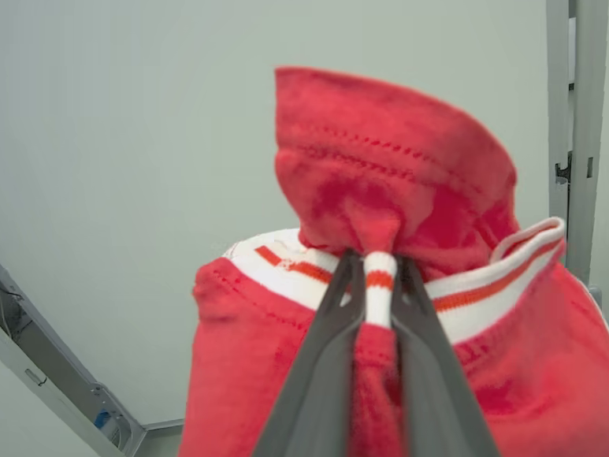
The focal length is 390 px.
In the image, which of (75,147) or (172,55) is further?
(75,147)

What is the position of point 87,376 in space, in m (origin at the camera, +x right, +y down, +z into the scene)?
(-0.472, 0.324, 0.894)

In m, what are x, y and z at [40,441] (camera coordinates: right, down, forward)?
(-0.387, 0.315, 0.599)

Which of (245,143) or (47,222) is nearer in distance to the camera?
(245,143)

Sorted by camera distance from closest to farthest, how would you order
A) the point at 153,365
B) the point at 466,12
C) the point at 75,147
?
the point at 466,12, the point at 75,147, the point at 153,365

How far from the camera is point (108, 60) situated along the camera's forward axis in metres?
0.568

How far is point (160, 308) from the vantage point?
769mm

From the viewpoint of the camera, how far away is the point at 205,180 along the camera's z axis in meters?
0.632

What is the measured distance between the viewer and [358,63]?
1.707 feet

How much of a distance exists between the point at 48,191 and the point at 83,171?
7.9cm

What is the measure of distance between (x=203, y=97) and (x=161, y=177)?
0.494 ft

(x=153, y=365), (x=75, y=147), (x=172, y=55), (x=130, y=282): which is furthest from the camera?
(x=153, y=365)

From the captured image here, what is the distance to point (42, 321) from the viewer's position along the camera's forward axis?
32.66 inches

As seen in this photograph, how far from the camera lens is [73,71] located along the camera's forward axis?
583 millimetres

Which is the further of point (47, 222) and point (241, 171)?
point (47, 222)

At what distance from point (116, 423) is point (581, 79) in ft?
3.815

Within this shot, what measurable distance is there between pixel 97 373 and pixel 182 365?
8.05 inches

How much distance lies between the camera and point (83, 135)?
0.627 metres

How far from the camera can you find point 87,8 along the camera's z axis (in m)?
0.540

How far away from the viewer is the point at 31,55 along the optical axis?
1.902 ft

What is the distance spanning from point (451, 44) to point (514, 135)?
0.160 m

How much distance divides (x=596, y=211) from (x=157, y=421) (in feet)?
3.353

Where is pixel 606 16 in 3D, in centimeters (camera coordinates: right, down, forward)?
(38.8, -27.8, 44.1)
